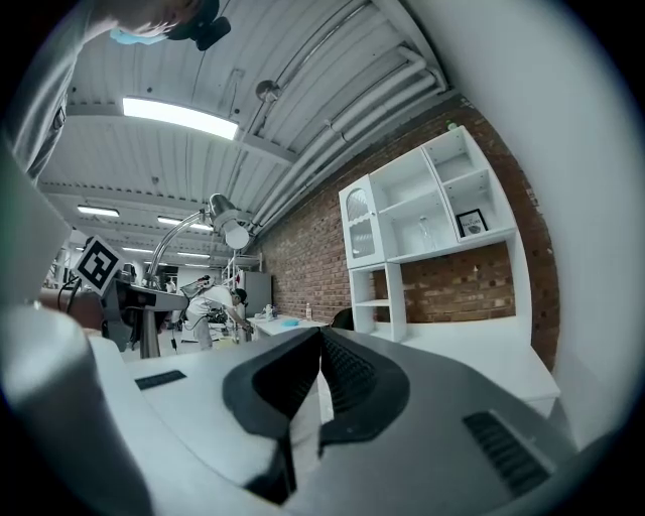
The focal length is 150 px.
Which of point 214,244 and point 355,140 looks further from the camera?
point 214,244

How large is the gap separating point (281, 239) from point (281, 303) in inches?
43.96

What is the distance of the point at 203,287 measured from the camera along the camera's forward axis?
4.401 feet

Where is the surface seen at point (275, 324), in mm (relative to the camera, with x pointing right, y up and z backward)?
(-553, -798, -1643)

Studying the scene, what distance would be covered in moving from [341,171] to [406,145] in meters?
0.801

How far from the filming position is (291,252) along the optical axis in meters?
2.334

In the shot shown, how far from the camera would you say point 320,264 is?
1782 millimetres

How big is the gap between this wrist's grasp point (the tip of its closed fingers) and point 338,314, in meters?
0.911

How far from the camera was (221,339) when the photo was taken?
7.773 ft

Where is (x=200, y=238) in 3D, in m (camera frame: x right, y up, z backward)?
(-3.652, 0.510, -3.789)

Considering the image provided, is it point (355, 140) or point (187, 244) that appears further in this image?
point (187, 244)

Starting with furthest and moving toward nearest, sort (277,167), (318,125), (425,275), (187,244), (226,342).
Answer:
1. (187,244)
2. (226,342)
3. (277,167)
4. (318,125)
5. (425,275)

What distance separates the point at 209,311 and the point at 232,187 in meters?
2.064

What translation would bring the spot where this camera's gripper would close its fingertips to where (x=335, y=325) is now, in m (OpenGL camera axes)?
(0.082, -0.386, -0.804)

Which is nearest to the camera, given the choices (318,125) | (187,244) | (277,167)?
(318,125)

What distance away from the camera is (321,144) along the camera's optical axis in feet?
4.329

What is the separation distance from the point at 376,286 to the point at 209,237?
188.08 inches

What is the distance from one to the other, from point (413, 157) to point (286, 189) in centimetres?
172.0

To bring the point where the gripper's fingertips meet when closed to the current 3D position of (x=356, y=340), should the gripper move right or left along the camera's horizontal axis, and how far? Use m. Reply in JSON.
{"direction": "right", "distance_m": 0.028}

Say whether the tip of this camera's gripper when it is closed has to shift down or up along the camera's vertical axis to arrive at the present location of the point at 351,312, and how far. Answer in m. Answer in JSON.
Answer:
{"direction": "down", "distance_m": 0.359}

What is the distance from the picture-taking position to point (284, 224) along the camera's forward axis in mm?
2633

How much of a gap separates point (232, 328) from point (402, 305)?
3201mm

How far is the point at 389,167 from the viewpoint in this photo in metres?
0.906

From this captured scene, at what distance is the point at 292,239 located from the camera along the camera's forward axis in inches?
92.32

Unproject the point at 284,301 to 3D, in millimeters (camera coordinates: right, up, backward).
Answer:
(-619, -746, -2353)

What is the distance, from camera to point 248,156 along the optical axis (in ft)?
5.751

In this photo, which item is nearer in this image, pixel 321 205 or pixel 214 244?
pixel 321 205
